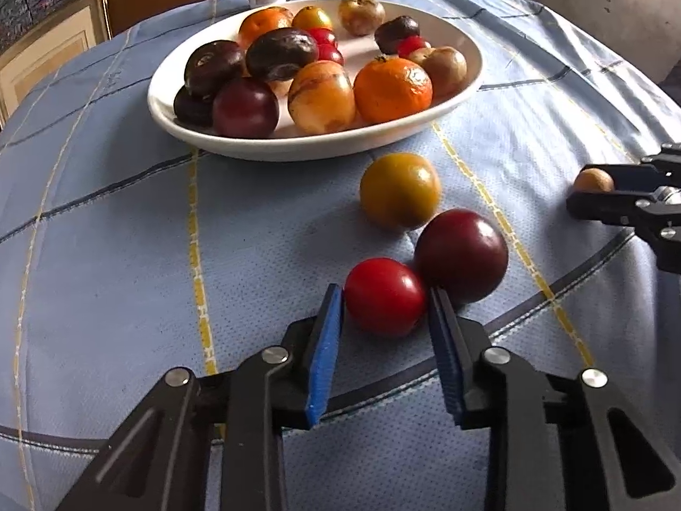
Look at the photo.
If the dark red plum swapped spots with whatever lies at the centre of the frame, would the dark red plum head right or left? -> left
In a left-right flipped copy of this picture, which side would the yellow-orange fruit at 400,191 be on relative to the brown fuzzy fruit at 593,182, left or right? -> right
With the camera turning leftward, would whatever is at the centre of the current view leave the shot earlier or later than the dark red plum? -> later
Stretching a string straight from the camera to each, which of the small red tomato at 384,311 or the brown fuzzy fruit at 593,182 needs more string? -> the brown fuzzy fruit
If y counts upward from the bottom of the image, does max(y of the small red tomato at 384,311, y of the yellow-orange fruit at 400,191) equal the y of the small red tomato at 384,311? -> no
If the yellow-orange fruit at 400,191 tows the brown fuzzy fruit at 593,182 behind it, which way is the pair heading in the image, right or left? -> left
